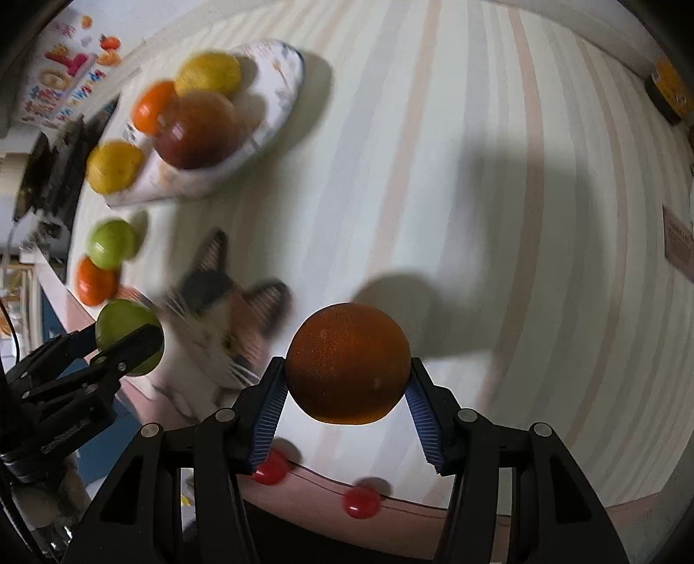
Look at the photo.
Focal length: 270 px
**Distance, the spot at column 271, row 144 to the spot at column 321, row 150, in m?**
0.041 meters

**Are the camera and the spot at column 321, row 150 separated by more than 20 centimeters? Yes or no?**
no

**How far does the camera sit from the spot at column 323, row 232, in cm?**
16.1 centimeters

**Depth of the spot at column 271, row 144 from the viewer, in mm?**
168 millimeters

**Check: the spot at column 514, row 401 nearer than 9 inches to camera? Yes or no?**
yes

